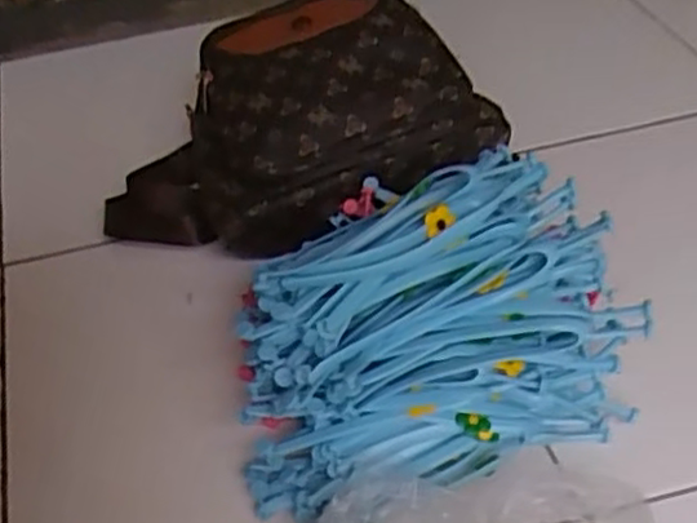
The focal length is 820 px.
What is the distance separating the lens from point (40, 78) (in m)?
0.984

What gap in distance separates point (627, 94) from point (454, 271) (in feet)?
2.431

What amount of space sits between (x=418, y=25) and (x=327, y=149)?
0.146 meters

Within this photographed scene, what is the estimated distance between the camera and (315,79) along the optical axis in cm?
69.4

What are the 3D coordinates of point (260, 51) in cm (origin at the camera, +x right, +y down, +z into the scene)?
(-8.1, -18.9, 74.8)

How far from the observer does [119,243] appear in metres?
0.751

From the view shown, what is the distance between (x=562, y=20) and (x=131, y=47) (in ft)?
1.897

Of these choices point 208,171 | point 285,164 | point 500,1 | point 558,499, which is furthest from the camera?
point 500,1

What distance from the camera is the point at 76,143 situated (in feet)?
3.249

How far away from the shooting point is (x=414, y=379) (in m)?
0.536

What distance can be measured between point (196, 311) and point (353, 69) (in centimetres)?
24.7

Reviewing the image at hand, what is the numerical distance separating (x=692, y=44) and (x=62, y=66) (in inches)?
31.31

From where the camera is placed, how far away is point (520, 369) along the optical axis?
538mm

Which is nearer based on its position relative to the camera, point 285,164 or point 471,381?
point 471,381

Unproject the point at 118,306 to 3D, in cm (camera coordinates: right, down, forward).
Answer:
(-21.0, 4.1, 73.0)

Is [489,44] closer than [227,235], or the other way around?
[227,235]

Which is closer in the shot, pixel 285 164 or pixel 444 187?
pixel 444 187

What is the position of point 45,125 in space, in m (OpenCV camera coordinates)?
(-0.370, -0.166, 0.985)

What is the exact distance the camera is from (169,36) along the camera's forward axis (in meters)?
0.982

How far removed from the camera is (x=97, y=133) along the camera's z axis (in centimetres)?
99.7

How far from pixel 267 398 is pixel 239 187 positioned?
21.2 centimetres

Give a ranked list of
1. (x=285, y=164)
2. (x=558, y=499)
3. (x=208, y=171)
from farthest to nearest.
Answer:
(x=208, y=171) > (x=285, y=164) > (x=558, y=499)

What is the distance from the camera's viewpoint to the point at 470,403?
54.5cm
